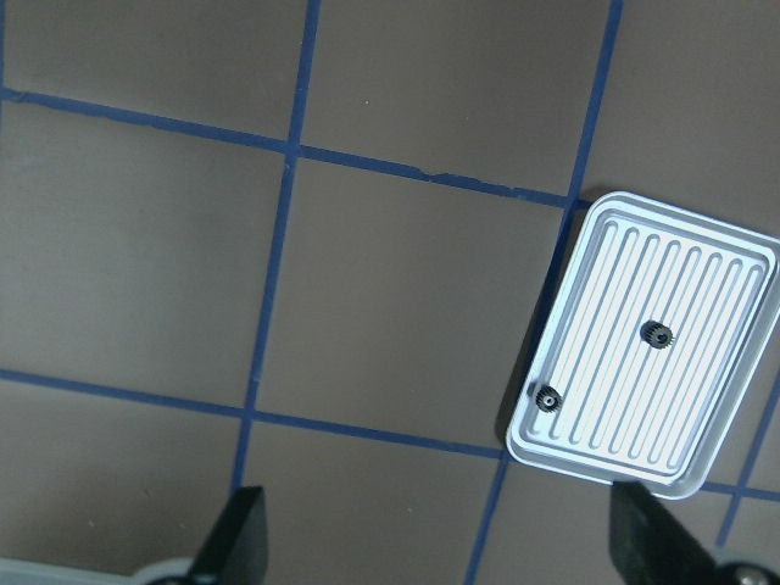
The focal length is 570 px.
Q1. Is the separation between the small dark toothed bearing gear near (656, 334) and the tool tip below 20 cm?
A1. no

